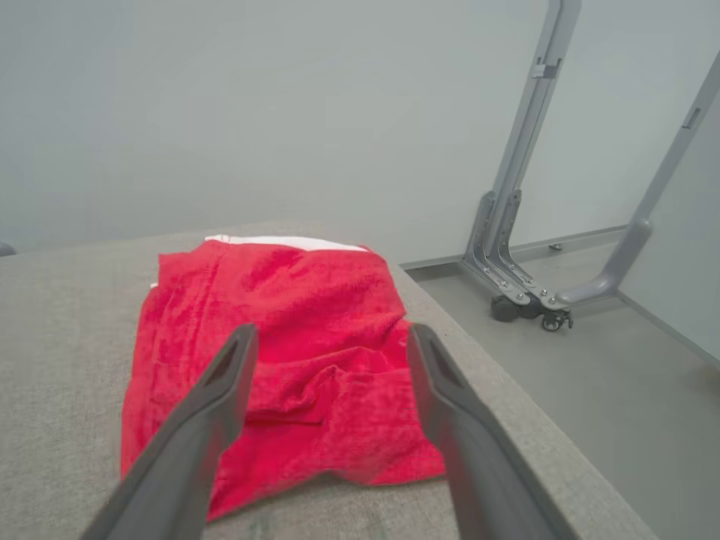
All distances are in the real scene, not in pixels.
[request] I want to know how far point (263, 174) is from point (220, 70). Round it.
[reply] Best guess: 17 cm.
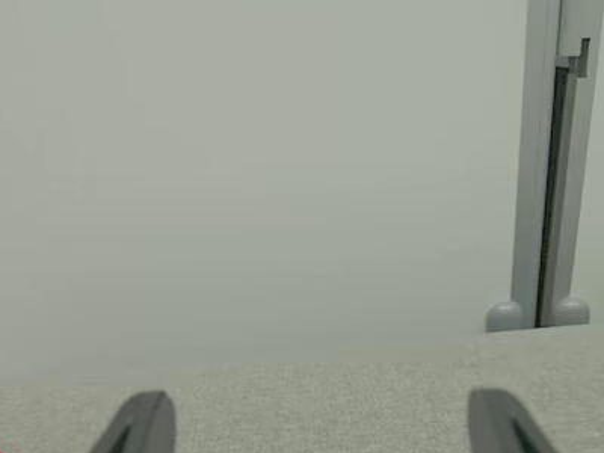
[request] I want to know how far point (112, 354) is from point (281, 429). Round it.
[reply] Best guess: 47 cm.
